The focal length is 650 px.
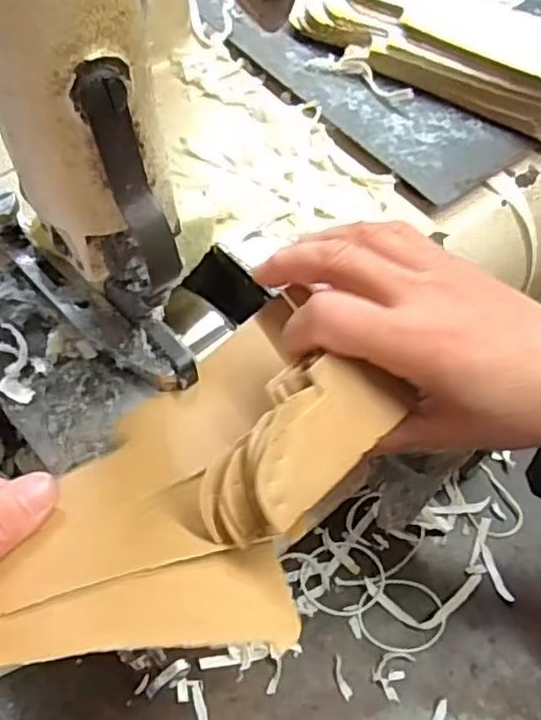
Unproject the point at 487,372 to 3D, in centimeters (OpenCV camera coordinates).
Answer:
(8.0, 0.5, 23.6)

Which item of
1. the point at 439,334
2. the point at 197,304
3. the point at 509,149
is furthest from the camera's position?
the point at 509,149

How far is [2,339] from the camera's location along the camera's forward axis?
0.298 meters

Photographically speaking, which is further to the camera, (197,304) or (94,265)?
(197,304)

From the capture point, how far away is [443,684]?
345 millimetres

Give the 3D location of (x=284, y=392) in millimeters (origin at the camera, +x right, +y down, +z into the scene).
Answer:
(5, 13, 249)

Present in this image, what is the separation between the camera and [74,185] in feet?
0.684

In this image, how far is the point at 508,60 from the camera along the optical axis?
0.353 meters

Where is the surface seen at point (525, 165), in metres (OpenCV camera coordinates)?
(0.140, -0.106, 0.361)

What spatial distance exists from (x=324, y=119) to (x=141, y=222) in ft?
0.634

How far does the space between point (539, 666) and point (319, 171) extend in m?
0.304

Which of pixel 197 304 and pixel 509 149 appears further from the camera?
pixel 509 149

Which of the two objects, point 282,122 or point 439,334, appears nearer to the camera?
point 439,334

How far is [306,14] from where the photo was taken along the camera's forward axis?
397mm

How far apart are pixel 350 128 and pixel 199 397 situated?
180mm

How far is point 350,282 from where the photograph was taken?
0.848 ft

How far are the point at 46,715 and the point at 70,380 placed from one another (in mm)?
189

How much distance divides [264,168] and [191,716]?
29.8 cm

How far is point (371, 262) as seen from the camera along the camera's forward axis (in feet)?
0.849

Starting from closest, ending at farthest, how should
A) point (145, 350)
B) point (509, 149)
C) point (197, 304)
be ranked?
point (145, 350)
point (197, 304)
point (509, 149)

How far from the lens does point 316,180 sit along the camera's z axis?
1.154 feet

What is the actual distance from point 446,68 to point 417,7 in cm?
3.9

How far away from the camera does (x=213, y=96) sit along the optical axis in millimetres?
388
